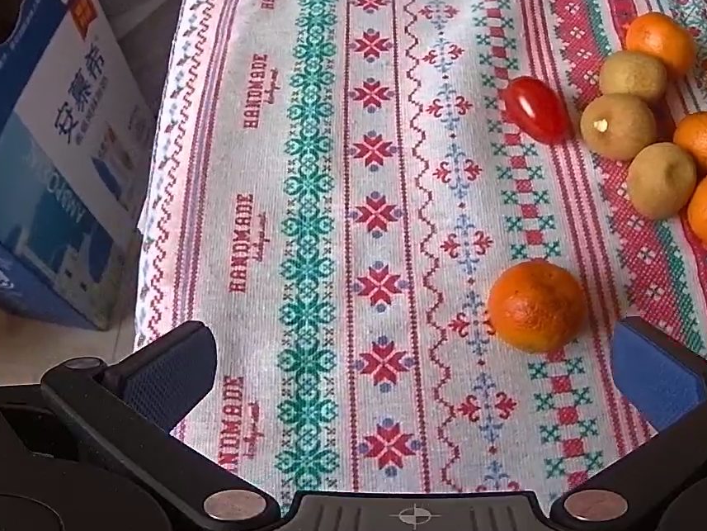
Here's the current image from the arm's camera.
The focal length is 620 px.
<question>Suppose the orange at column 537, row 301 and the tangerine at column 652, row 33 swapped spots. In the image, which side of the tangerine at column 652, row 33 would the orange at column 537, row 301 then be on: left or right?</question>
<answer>right</answer>
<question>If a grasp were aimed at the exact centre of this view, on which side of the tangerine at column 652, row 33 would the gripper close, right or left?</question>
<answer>left</answer>
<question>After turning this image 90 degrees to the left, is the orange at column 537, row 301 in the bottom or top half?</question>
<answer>top</answer>
